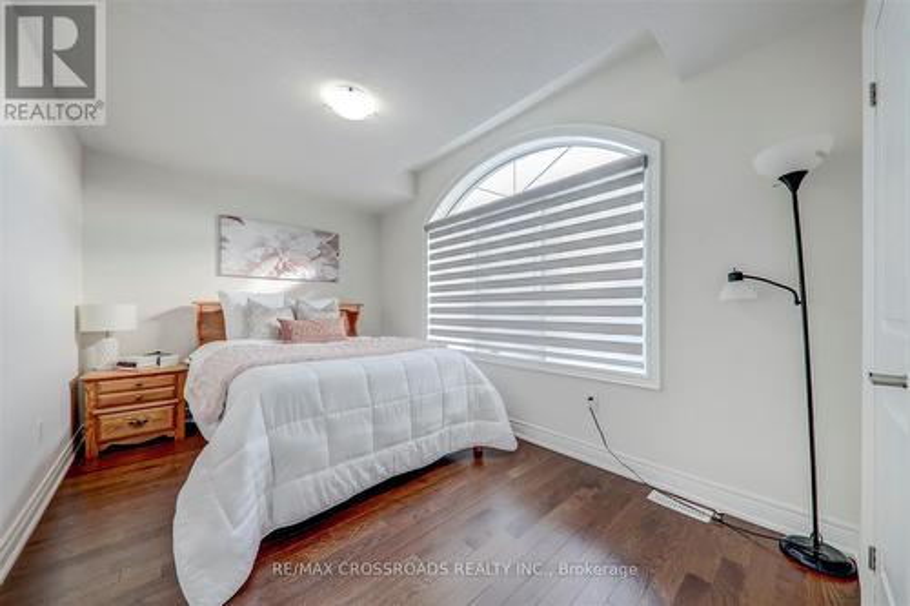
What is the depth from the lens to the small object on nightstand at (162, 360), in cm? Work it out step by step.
Edge pixels: (145, 355), (179, 356)
Actual size across the view ≈ 27.9 cm
Apparent size = √((179 - 145)² + (356 - 355)²) = 34 px
Focal length ≈ 330 px
Depth = focal length · actual size / apparent size = 330 · 27.9 / 34 = 270.8 cm
